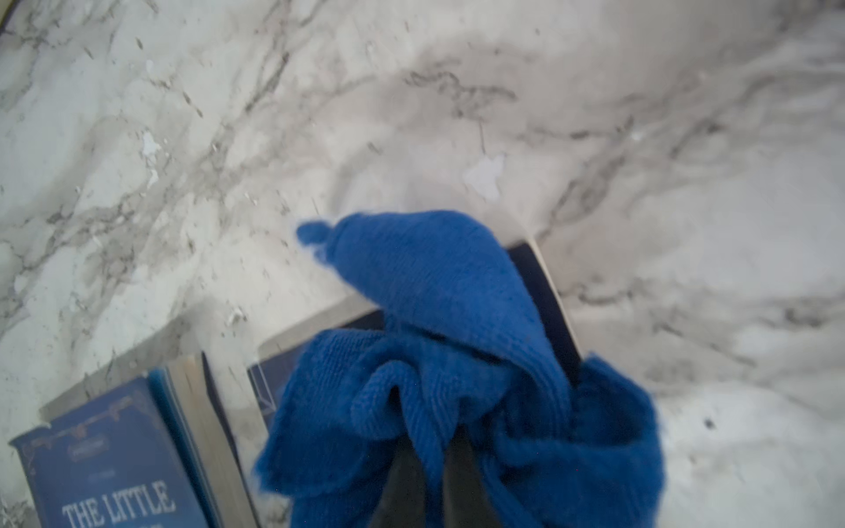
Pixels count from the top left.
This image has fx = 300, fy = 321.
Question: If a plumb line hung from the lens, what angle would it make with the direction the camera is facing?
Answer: 16°

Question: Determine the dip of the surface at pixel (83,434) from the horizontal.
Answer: 6°

